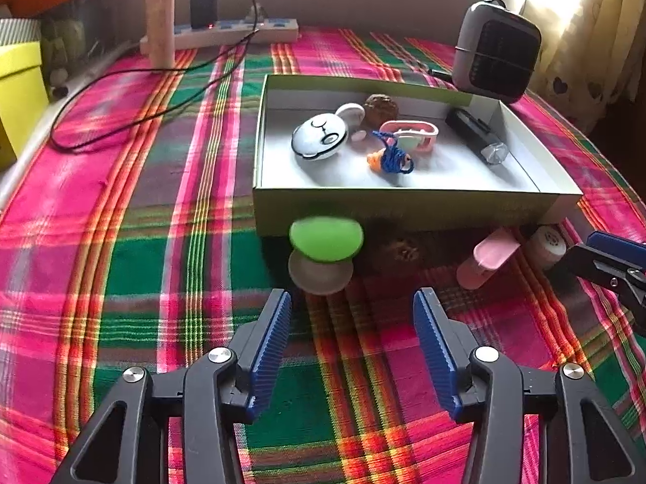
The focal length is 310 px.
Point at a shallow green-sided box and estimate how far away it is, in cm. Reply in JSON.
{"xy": [402, 208], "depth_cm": 16.2}
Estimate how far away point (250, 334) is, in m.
0.09
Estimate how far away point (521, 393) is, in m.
0.06
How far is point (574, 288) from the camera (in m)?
0.17
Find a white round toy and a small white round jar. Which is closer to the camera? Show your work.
White round toy: pixel (320, 136), depth ≈ 20.3 cm
Small white round jar: pixel (550, 245), depth ≈ 17.4 cm
Comparison: 17.4 < 20.3
Closer: small white round jar
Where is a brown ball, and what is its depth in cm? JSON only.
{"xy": [380, 107], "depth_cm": 23.8}
